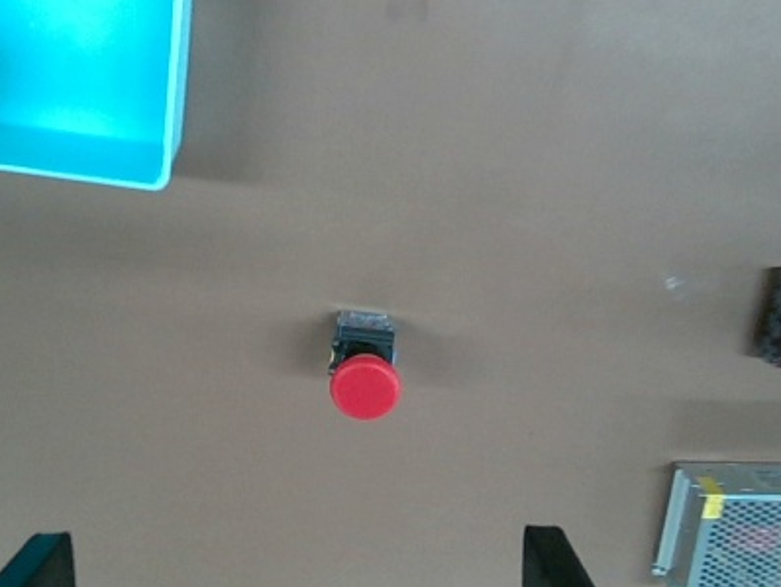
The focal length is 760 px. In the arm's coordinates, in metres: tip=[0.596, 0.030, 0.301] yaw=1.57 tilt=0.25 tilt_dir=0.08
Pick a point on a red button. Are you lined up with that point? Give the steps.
Red button: pixel (365, 387)
Where the gripper would land: (322, 194)
Error right in the image ≈ 0.022 m
Error up in the image ≈ -0.091 m
Image right, in the arm's axes = (cos(yaw), sin(yaw)) = (cos(1.57), sin(1.57)) = (0.001, 1.000)
Image up, in the arm's axes = (-sin(yaw), cos(yaw)) = (-1.000, 0.001)
Move = error right × image right + error up × image up = 0.022 × (0.001, 1.000) + (-0.091) × (-1.000, 0.001) = (0.091, 0.022) m
New position = tip + move = (0.596, 0.030) + (0.091, 0.022) = (0.687, 0.052) m
Distance to move = √(0.091² + 0.022²) = 0.094 m
Lined up (within 0.02 m)? 0.094 ≥ 0.02, so no
